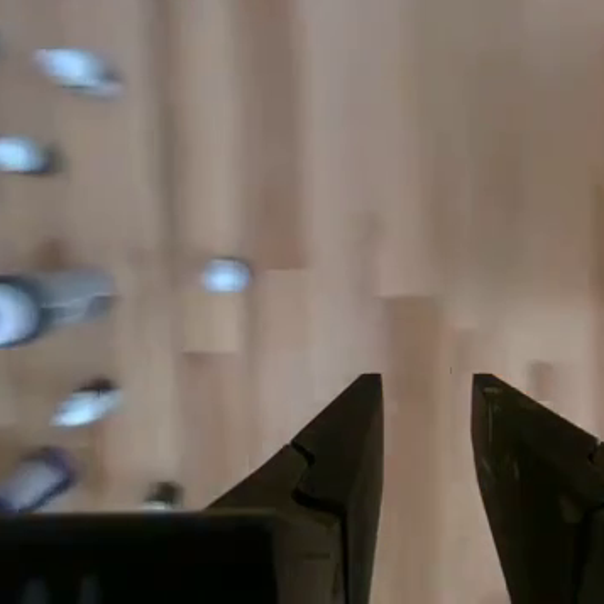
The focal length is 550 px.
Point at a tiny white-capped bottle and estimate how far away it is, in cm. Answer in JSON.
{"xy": [75, 68], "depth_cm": 27.7}
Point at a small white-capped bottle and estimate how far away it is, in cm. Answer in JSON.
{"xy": [10, 154], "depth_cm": 28.1}
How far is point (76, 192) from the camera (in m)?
0.321
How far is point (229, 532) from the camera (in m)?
0.034
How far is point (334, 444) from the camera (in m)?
0.074
